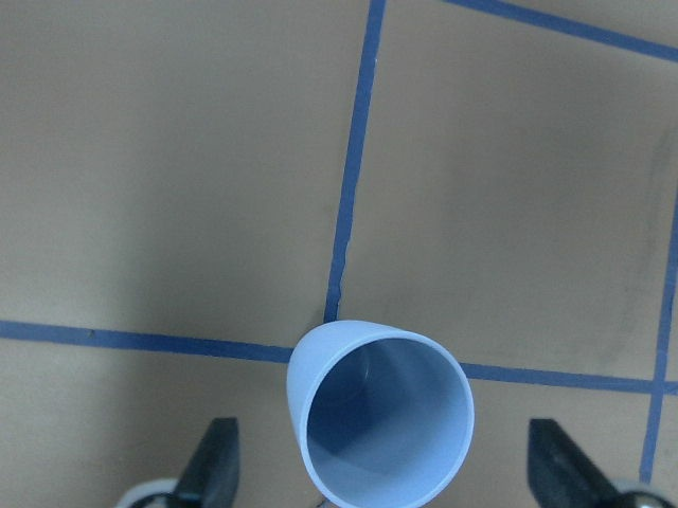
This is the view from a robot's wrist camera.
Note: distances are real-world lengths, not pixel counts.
How long would a straight line from the spot at pixel (160,266) to the spot at pixel (150,158) be? -> 66 mm
Which is more close to camera, the spot at pixel (462,431) or the spot at pixel (408,411)? -> the spot at pixel (462,431)
Depth reading at the spot at pixel (50,457)? -> 294 mm
Work out how far the spot at pixel (87,89) is from the camera's viewpoint. -> 292 mm
Distance from camera: which is greater, the spot at pixel (160,266) or the spot at pixel (619,467)? -> the spot at pixel (619,467)
Straight-line distance, the spot at pixel (462,431) to the spot at pixel (50,457)? -> 244 mm
Work out how far the spot at pixel (150,158) is from the camera's viewpoint. -> 299 mm
